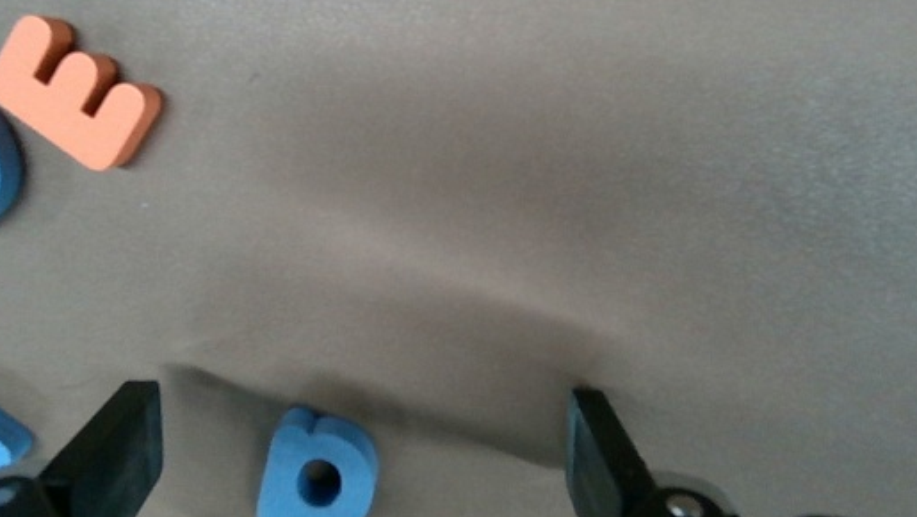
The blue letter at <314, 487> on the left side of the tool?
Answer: yes
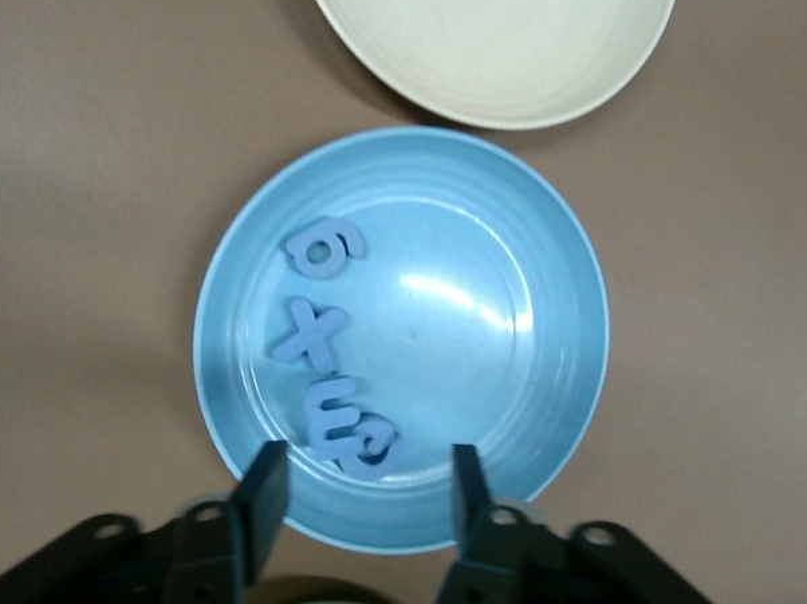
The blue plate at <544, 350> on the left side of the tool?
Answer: no
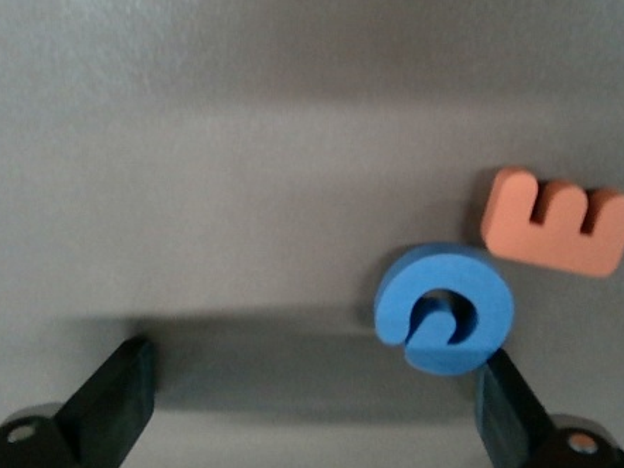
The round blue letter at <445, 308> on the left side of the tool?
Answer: no
